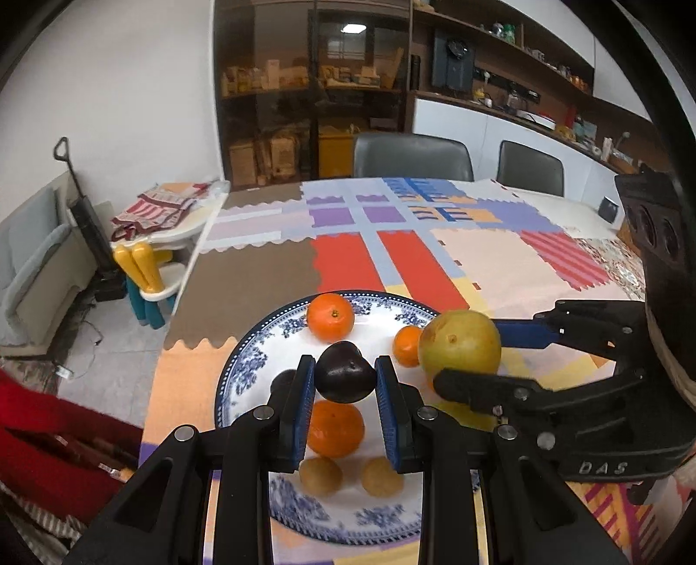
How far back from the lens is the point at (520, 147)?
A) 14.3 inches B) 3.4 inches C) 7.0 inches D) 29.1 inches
D)
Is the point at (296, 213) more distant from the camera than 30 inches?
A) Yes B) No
B)
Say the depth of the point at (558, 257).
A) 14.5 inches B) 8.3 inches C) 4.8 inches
A)
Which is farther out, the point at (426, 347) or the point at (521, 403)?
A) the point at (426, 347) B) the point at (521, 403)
A)
